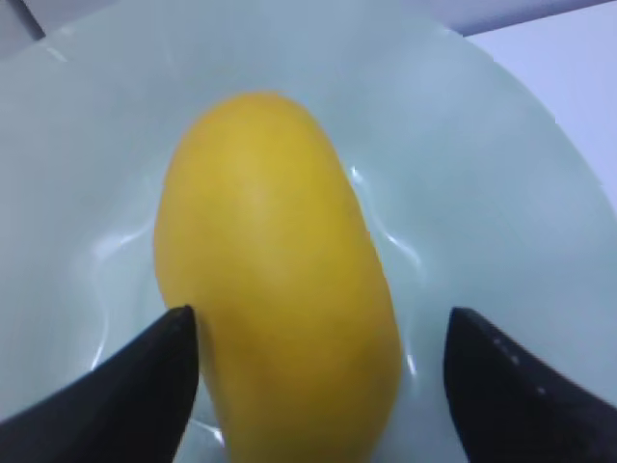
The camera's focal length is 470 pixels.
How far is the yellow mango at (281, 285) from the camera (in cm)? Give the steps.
Actual size ≈ 5.0 cm
Endpoints: (197, 317), (376, 251)
Size in pixels = √((376 − 197)² + (317 − 251)²) = 191 px
Distance from the camera = focal length × actual size / size in pixels = 470 × 5.0 / 191 = 12.3 cm
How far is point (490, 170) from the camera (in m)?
0.15
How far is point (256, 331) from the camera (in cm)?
11.1
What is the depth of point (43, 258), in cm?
16.6
